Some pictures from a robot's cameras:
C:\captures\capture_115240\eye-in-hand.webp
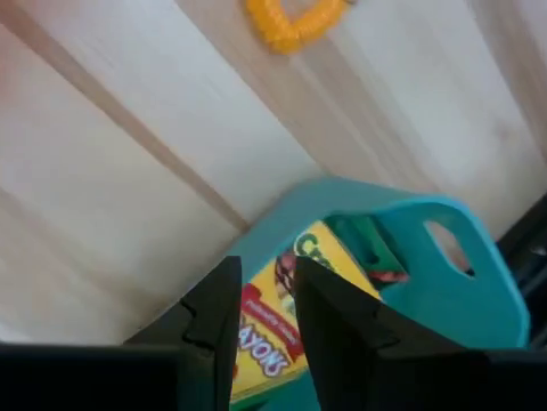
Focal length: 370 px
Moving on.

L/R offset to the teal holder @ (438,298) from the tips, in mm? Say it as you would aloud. right: seventy-six millimetres
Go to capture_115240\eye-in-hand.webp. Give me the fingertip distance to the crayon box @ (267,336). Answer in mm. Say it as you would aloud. sixty-eight millimetres
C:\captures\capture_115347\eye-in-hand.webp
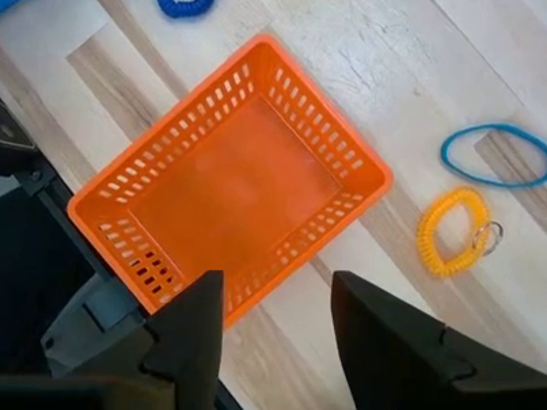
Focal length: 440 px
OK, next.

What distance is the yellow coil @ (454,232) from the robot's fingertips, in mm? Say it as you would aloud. two hundred twenty-nine millimetres
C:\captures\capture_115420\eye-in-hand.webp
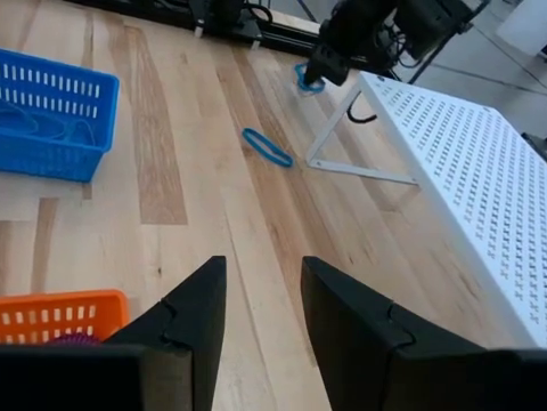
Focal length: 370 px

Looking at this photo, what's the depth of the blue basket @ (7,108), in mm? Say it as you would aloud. three hundred seventy-three millimetres
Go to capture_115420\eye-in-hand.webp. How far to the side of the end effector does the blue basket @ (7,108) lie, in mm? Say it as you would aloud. left: two hundred thirty-seven millimetres
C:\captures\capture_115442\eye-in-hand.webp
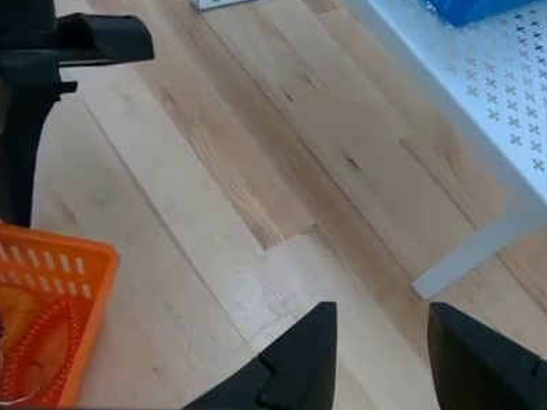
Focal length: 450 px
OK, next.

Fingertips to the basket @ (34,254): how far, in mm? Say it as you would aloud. one hundred ninety-two millimetres
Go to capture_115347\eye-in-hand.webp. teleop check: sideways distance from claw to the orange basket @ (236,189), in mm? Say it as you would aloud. left: twelve millimetres
